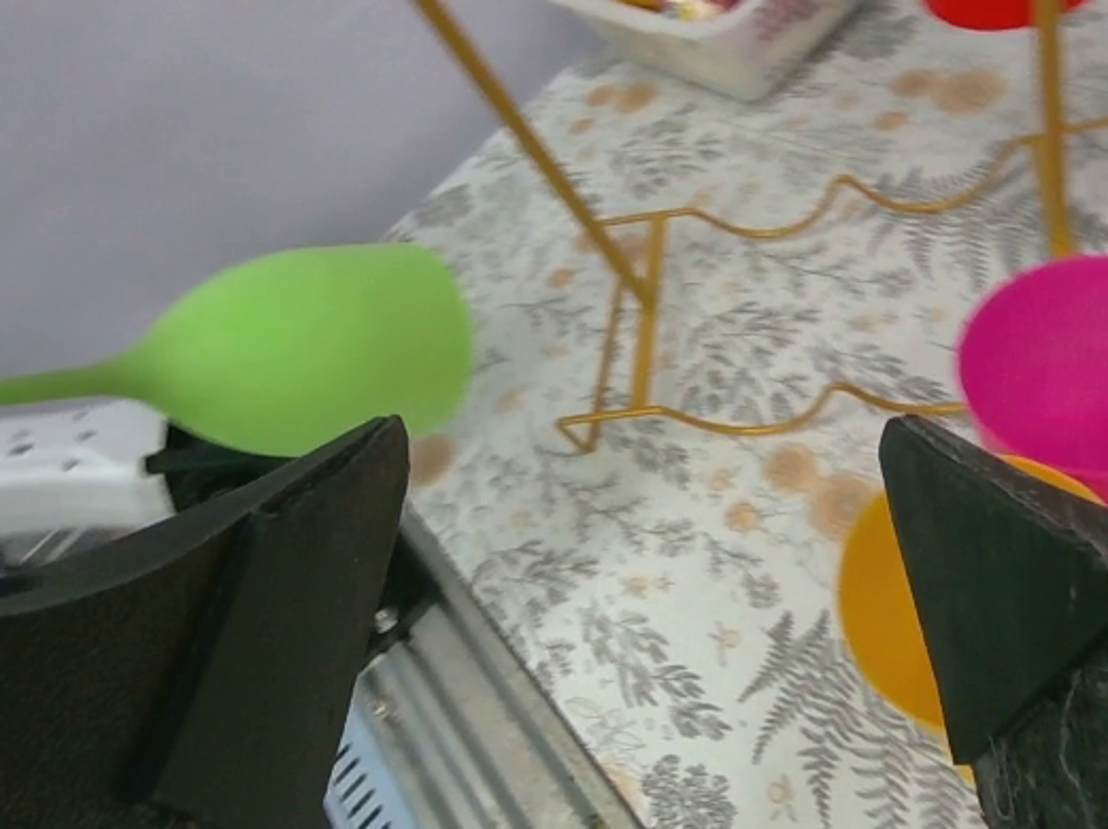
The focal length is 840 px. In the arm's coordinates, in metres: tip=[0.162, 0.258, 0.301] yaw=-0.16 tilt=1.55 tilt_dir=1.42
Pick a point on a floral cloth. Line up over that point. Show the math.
Floral cloth: at (653, 572)
Spot straight below the gripper: (922, 755)
Gap right in the picture ~ -0.126 m
Gap up in the picture ~ 0.102 m
Picture right, in the arm's axes = (cos(yaw), sin(yaw)) = (cos(-0.16), sin(-0.16)) = (0.987, -0.159)
Picture up, in the arm's axes = (-sin(yaw), cos(yaw)) = (0.159, 0.987)
Move = gap right * picture right + gap up * picture up = -0.126 * (0.987, -0.159) + 0.102 * (0.159, 0.987) = (-0.108, 0.121) m
New position = tip + move = (0.162, 0.258) + (-0.108, 0.121) = (0.054, 0.379) m
Length of the move = sqrt((-0.108)**2 + 0.121**2) = 0.162 m
Already lined up (within 0.02 m)? 0.162 >= 0.02, so no
